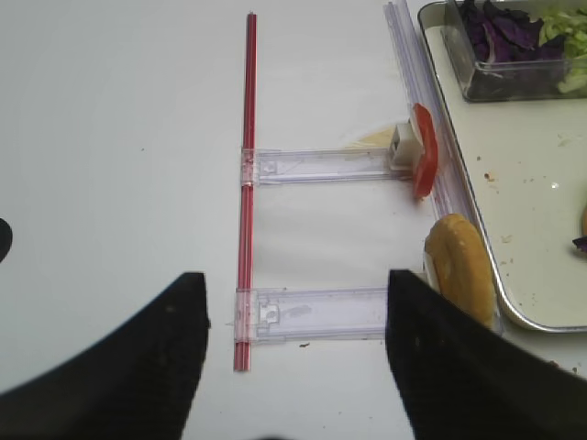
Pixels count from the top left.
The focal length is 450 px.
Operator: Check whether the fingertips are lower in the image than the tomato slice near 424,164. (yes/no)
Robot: yes
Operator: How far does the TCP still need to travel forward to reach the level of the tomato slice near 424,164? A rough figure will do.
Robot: 9 inches
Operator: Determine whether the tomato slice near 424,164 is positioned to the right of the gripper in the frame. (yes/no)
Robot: yes
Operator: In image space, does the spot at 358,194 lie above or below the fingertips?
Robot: above
